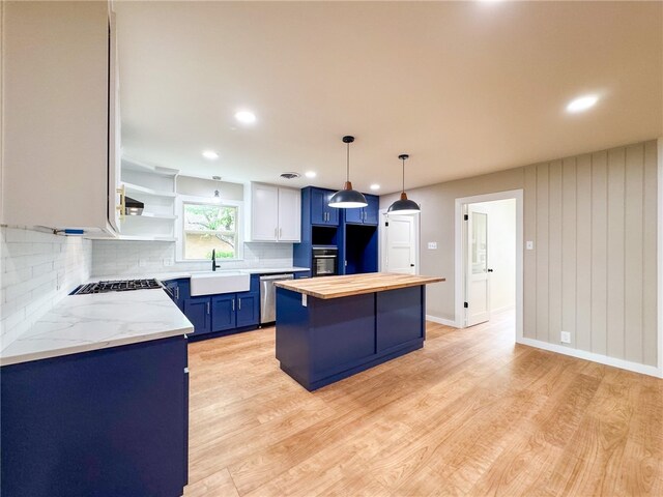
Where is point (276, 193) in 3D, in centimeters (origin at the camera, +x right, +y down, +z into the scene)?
(-99, -99, 482)

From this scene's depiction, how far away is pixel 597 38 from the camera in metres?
1.44

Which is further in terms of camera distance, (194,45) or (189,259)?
(189,259)

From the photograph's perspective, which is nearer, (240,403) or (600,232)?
(240,403)

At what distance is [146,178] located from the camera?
384cm

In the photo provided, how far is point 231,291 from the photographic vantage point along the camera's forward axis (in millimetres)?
4020

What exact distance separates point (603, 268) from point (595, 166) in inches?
46.3

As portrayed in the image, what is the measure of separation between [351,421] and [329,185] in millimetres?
3761

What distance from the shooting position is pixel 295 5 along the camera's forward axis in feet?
4.09

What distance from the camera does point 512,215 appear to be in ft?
19.2

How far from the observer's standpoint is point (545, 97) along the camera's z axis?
1.99 meters

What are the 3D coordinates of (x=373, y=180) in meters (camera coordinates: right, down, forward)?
(0.69, -1.12, 4.47)

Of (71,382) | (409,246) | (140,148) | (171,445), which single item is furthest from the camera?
(409,246)

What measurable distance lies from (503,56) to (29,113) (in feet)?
7.57

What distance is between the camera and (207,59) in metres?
1.60

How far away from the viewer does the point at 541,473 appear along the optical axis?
5.17 feet

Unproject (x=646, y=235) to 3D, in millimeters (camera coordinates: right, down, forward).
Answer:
(3257, -134, 2801)

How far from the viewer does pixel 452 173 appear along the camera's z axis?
13.3 feet

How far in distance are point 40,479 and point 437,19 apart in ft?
8.51

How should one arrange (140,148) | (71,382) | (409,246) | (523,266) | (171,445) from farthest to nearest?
(409,246) → (523,266) → (140,148) → (171,445) → (71,382)

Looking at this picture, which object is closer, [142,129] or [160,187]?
[142,129]

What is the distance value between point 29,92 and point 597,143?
4.37 m

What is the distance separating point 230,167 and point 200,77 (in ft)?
6.76
